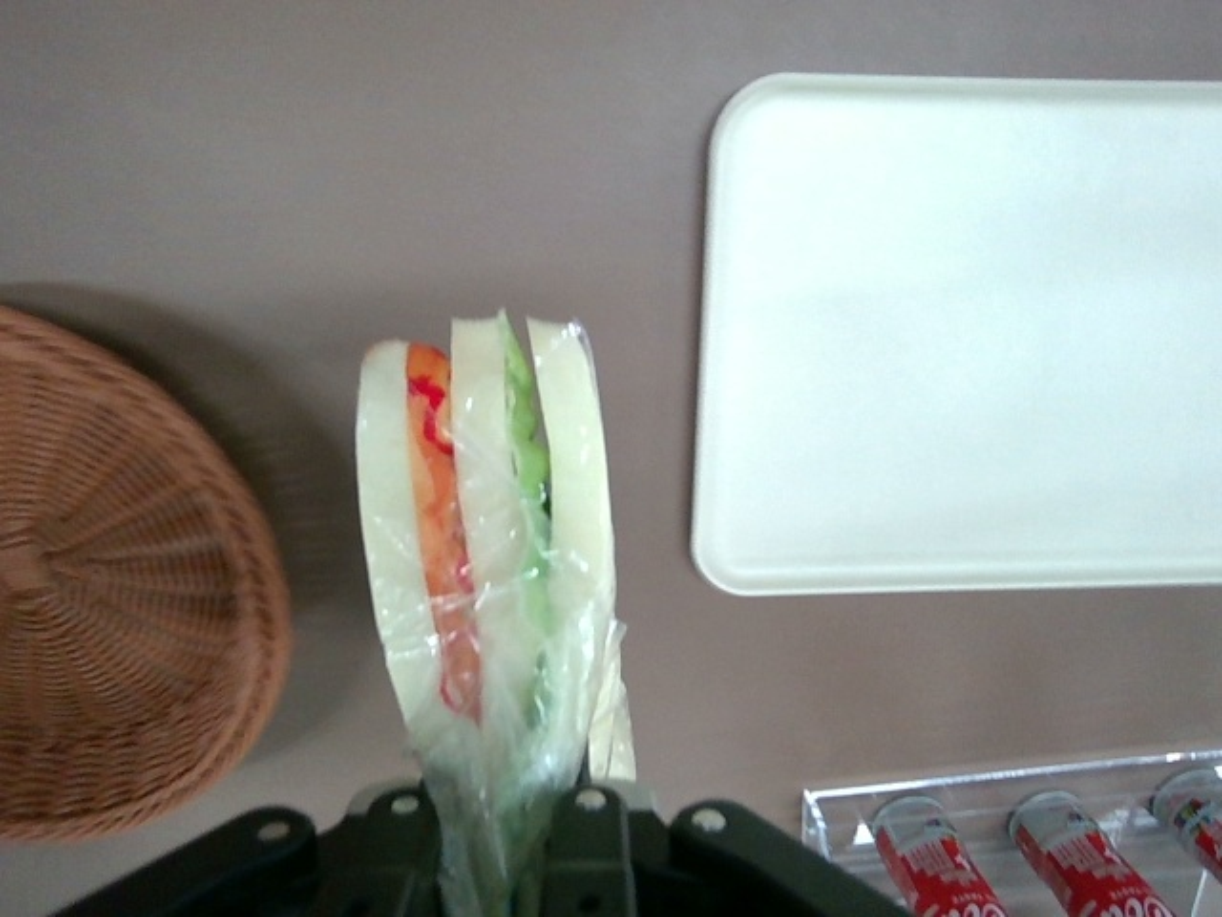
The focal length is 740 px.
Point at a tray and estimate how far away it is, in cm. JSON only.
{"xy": [974, 325], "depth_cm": 38.8}
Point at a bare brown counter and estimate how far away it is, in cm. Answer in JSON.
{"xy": [382, 172], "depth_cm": 34.6}
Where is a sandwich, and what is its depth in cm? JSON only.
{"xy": [491, 595], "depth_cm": 13.5}
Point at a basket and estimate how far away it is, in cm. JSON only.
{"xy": [119, 595], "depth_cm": 39.2}
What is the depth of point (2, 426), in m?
0.361
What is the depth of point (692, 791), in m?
0.484
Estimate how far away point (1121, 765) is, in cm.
49.9
